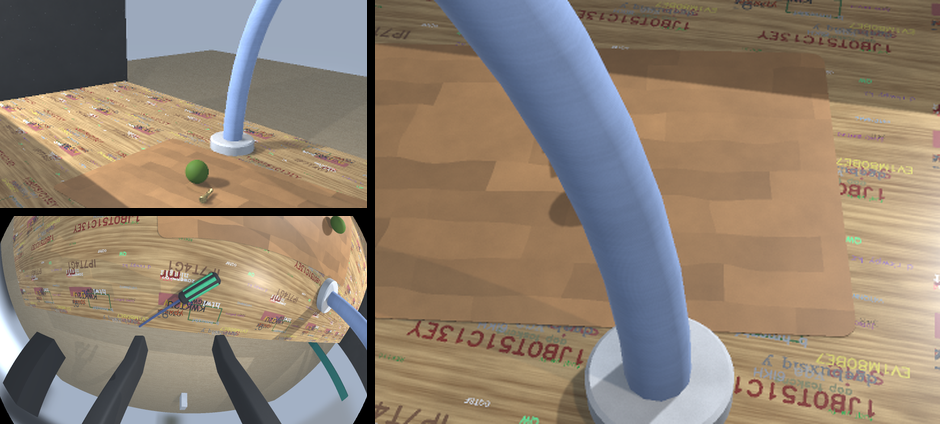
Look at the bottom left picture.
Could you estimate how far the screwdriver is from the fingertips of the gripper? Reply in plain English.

The gap is 7.2 centimetres.

